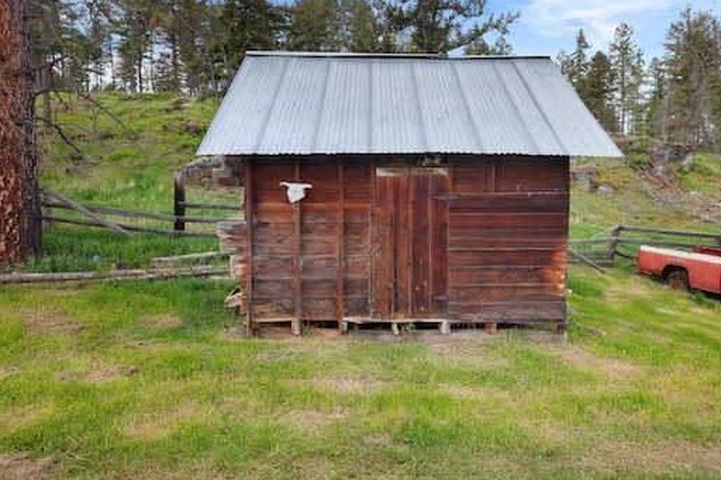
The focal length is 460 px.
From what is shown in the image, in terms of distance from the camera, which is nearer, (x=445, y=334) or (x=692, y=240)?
(x=445, y=334)

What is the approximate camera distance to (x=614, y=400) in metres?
5.13

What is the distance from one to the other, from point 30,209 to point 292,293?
5.93 meters

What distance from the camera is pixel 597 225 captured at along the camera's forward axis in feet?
62.9

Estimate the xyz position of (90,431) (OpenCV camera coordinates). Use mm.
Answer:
(-2558, 1824, 4643)

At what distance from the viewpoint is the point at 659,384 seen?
558 centimetres

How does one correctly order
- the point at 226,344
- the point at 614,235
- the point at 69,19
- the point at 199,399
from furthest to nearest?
the point at 614,235 → the point at 69,19 → the point at 226,344 → the point at 199,399

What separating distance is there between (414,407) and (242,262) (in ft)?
12.0

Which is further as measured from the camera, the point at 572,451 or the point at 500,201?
the point at 500,201

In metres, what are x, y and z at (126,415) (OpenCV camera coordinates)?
(-2.37, 1.78, 4.91)

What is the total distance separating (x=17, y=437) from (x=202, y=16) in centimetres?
882

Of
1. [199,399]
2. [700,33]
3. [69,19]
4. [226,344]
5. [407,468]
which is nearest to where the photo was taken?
[407,468]

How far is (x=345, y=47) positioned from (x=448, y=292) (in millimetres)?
27076

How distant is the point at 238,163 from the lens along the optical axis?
24.2 feet

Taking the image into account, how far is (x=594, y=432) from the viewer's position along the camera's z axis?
4.51 m

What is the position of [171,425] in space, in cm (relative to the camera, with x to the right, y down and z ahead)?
(-185, 182, 473)

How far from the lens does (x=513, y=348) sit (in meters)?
6.83

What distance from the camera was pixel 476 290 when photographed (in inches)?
286

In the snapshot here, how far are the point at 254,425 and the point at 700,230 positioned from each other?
73.9 ft

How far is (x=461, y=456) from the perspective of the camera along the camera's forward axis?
414 centimetres

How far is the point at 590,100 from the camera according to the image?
1476 inches

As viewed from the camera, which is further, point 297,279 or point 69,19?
point 69,19

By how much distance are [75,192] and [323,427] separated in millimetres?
15739
